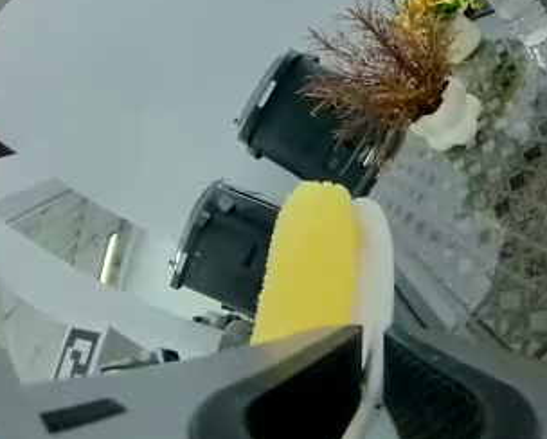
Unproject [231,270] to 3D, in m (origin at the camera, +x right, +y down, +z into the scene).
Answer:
(-0.227, 0.269, 1.505)

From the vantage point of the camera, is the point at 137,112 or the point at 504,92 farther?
the point at 137,112

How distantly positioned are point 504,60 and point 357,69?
29.6 cm

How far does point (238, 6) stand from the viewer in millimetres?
1538

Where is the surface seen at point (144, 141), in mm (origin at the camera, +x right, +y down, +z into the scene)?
(-931, -526, 1953)

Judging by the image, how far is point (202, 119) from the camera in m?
1.837

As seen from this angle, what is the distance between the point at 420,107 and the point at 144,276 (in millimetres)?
5265

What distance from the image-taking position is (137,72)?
5.811 feet

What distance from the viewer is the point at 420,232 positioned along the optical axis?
0.374 meters

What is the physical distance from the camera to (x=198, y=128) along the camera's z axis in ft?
6.118

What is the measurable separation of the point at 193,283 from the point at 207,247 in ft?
0.810

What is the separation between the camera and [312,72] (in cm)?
120.2

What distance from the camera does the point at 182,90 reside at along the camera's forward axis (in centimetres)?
178.2

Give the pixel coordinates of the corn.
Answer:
(308, 256)

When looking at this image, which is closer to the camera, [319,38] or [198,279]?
[319,38]

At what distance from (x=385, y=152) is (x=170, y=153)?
171.6 centimetres

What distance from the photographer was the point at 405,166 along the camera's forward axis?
0.490 metres

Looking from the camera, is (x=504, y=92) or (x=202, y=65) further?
(x=202, y=65)
